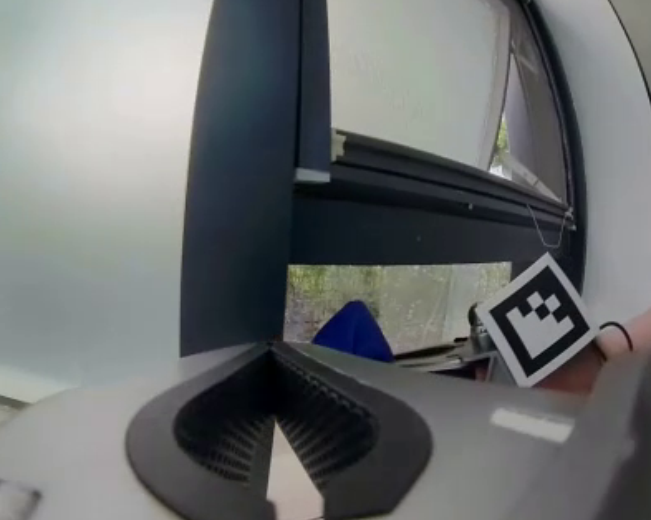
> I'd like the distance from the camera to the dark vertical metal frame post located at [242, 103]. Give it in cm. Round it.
15 centimeters from the camera.
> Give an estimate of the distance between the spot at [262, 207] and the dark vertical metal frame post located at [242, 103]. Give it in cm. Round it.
Estimated: 8 centimeters.
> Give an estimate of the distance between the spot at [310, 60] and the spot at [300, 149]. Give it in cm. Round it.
That's roughly 10 centimeters.
